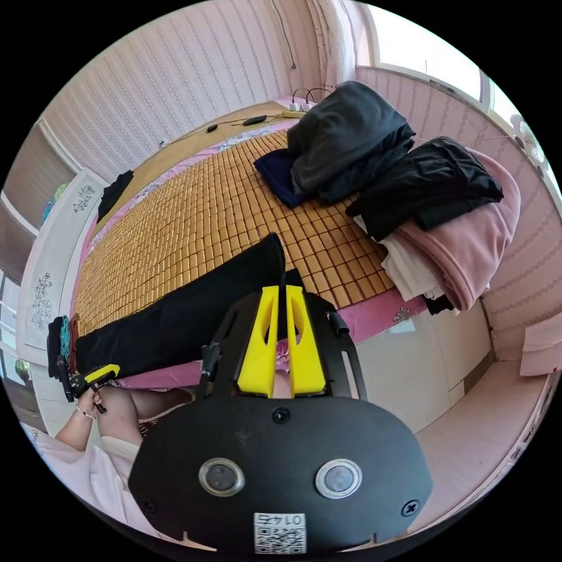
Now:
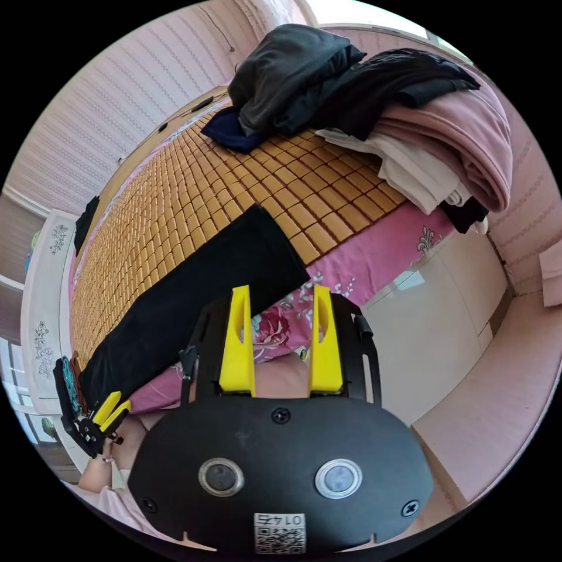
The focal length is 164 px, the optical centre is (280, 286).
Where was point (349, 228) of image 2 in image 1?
[349, 299]
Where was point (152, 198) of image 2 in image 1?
[198, 210]
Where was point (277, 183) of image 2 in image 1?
[309, 249]
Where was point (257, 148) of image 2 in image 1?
[300, 207]
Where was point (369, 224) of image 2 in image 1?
[362, 300]
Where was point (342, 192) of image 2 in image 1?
[352, 271]
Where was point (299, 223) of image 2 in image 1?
[317, 287]
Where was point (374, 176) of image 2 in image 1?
[378, 263]
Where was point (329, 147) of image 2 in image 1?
[355, 227]
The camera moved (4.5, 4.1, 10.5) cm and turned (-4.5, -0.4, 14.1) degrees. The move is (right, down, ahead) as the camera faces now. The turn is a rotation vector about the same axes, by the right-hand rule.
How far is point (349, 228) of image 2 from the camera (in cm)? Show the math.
Match in image 1: (349, 299)
Lens distortion: too large to triangulate
Depth ≈ 18.3 cm
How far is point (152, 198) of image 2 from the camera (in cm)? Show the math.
Match in image 1: (198, 210)
Lens distortion: too large to triangulate
Depth ≈ 34.6 cm
